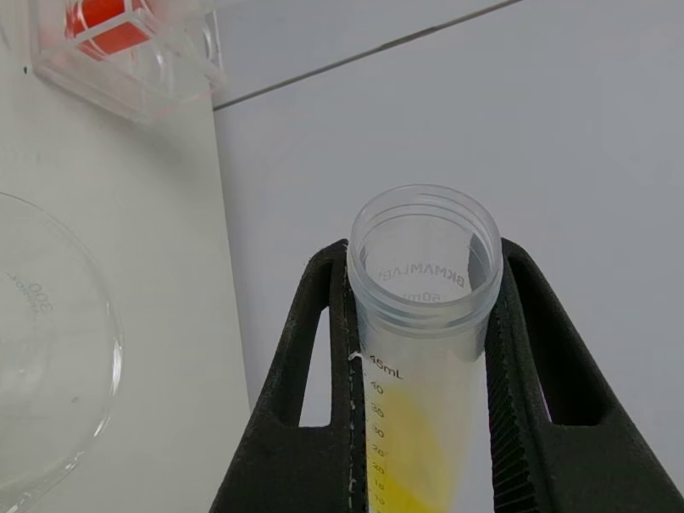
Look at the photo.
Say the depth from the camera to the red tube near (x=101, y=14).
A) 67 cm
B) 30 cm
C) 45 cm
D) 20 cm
B
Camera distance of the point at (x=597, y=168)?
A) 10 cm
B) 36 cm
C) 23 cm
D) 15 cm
B
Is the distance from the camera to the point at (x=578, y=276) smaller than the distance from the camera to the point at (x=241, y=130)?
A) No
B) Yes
B
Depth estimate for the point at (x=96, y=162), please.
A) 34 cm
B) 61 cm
A
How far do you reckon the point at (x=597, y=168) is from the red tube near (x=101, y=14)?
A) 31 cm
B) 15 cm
A
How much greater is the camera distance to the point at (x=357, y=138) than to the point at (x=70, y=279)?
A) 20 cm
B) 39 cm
A
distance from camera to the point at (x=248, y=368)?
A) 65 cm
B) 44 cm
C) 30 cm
B
